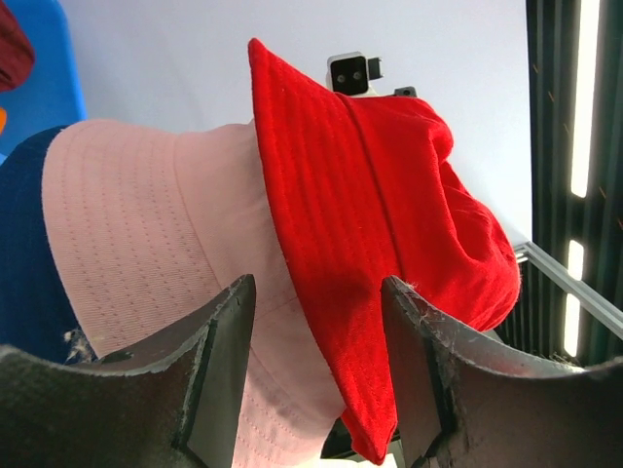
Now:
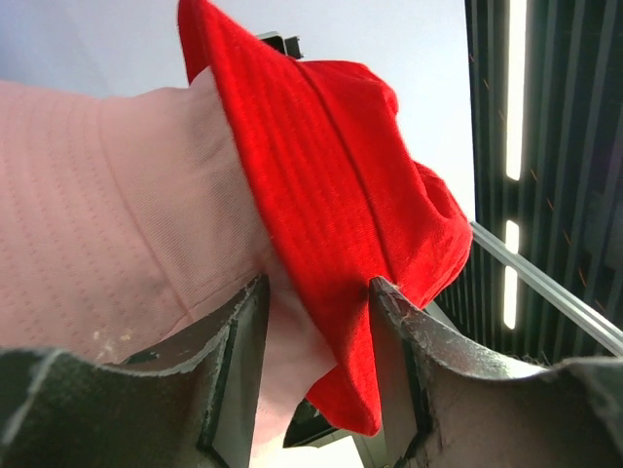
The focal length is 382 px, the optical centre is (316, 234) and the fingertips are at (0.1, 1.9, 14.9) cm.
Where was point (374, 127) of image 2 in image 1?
[411, 164]
